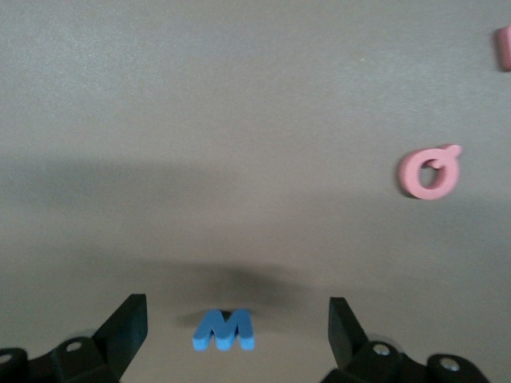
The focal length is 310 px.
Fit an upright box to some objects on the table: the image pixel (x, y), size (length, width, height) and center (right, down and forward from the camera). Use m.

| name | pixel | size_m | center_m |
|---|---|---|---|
| blue letter M | [225, 333] | [0.037, 0.014, 0.030] | [-0.019, 0.088, 0.202] |

